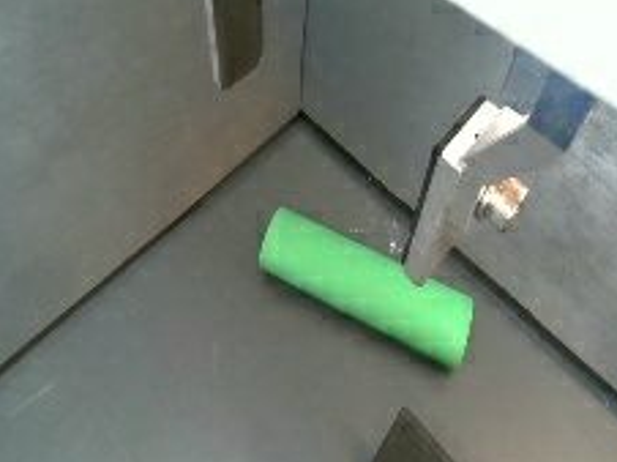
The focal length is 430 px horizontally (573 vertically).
Okay, and how long is the smooth green oval rod?
A) 12.8 in
B) 5.9 in
=> B
How far off is the smooth green oval rod from whoever took this picture?
A) 20.7 in
B) 11.3 in
C) 6.1 in
=> B
